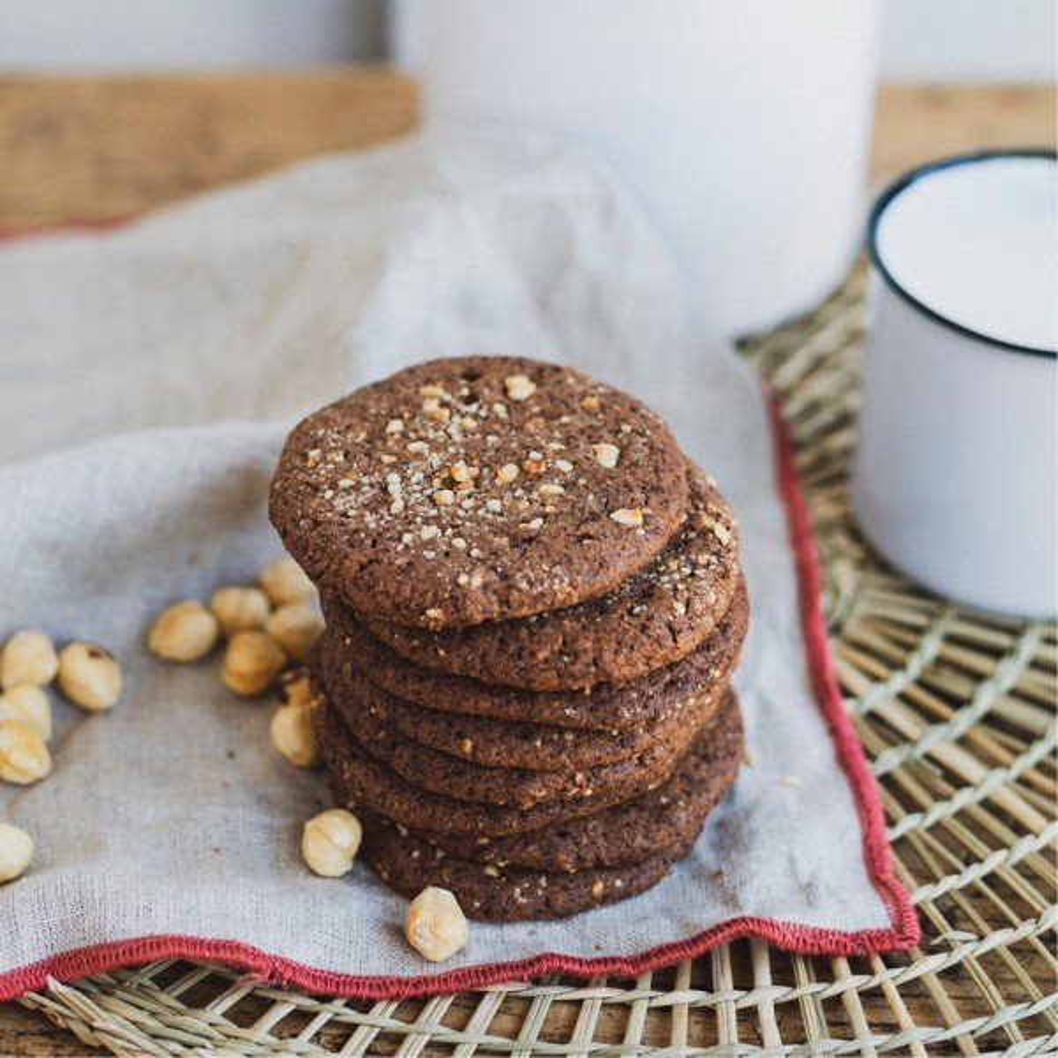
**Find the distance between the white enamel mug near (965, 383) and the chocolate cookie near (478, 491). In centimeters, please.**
11.4

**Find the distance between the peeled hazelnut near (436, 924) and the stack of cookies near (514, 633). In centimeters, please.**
5.8

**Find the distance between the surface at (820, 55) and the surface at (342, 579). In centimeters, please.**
21.0

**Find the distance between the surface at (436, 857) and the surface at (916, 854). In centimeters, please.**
9.6

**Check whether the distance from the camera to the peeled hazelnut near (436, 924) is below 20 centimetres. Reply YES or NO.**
NO

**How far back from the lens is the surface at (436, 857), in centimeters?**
42.2

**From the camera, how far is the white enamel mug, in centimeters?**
46.2

